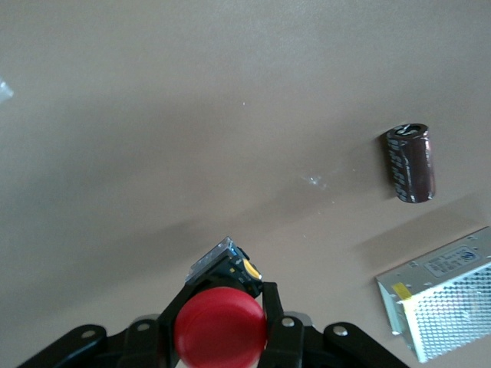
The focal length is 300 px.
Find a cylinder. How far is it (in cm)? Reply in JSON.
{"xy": [408, 139], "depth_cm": 23.4}
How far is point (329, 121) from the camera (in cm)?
24.0
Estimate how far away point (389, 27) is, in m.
0.218
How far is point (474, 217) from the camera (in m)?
0.302
